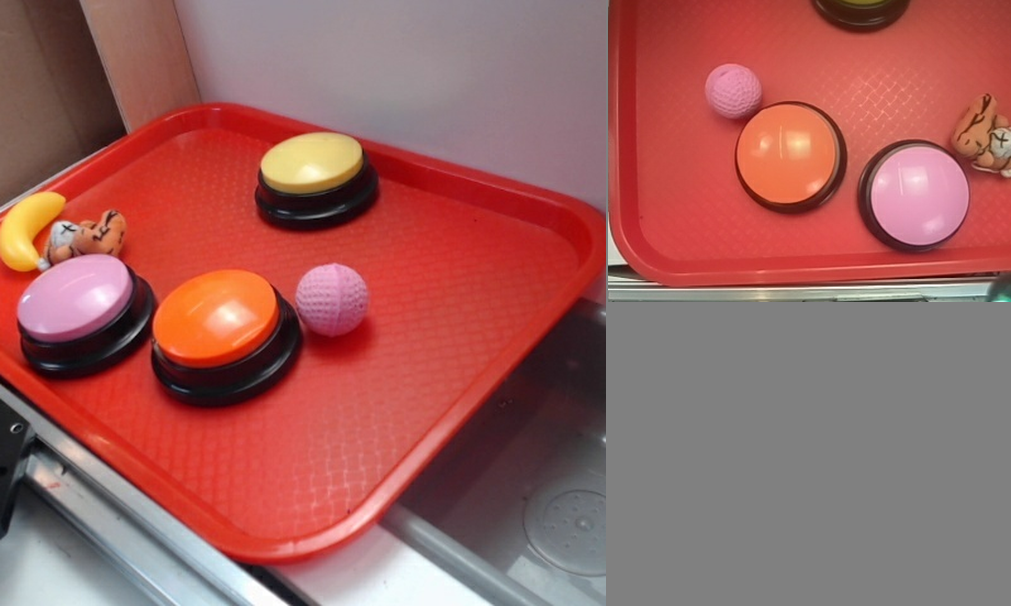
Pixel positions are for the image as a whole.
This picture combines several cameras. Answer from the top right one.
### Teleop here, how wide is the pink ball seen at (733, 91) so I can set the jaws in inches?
1.6 inches.

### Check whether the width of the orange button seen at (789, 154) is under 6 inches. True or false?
True.

